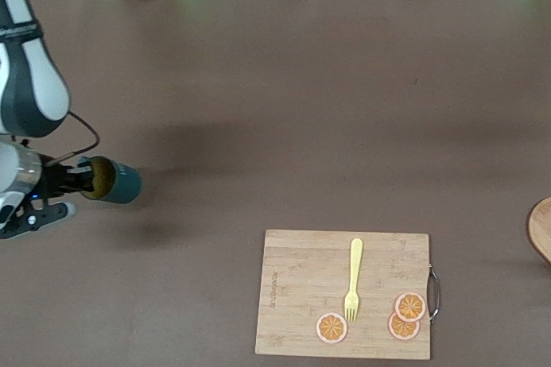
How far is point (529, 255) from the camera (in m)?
1.049
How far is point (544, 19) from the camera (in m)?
1.247
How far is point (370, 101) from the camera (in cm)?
117.9
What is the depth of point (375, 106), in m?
1.172
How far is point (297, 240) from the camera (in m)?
1.056
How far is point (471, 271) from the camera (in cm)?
104.0
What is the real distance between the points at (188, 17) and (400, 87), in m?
0.543
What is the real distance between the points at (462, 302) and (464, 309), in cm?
1.4
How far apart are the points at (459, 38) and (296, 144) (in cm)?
45.9
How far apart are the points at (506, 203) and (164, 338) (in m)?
0.729
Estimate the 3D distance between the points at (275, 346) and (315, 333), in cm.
7.8
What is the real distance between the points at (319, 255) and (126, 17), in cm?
75.5
